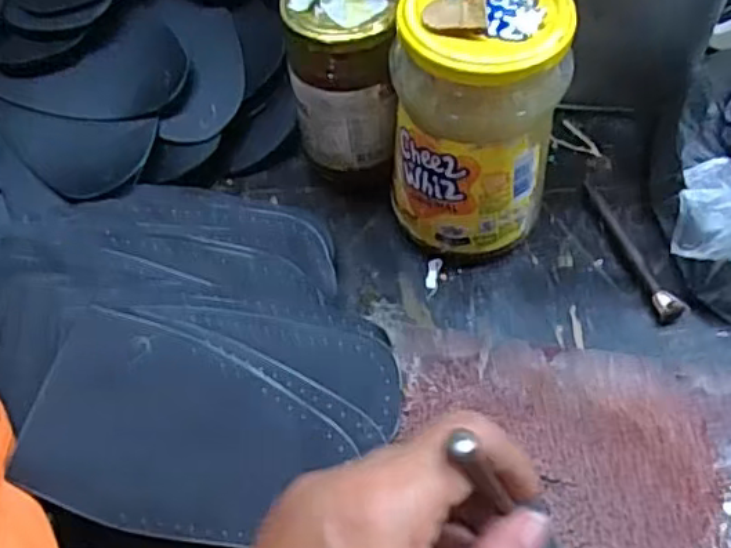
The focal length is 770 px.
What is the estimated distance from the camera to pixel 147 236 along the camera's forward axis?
393mm

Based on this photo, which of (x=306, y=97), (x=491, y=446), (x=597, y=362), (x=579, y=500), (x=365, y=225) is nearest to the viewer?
(x=491, y=446)

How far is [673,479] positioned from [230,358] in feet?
0.631

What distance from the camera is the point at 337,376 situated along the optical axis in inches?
13.15

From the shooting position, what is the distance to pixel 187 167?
0.437 metres

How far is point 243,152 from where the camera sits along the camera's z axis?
45.3 centimetres

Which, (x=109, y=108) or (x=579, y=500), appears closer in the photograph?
(x=579, y=500)

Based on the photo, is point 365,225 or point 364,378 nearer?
point 364,378

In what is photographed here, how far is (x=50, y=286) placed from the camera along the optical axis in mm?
356

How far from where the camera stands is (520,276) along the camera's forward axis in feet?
1.315

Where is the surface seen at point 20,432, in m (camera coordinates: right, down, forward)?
(-0.147, 0.068, 0.326)

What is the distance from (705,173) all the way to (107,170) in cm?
31.5

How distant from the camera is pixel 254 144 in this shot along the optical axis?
455 millimetres

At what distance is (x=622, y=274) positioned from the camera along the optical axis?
400 millimetres

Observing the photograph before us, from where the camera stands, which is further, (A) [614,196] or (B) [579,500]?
(A) [614,196]

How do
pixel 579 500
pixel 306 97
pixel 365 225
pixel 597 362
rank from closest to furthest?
pixel 579 500 < pixel 597 362 < pixel 306 97 < pixel 365 225

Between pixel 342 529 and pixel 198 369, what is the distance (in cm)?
14.4

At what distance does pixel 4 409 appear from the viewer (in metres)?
0.332

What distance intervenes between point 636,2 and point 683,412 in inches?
8.35

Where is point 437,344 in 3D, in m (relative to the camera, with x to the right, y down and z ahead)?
(0.034, 0.033, 0.361)

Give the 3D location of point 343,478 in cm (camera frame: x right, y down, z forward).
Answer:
(-0.6, 5.9, 22.5)

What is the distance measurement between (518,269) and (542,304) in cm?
2.3

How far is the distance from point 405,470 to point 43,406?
184 millimetres
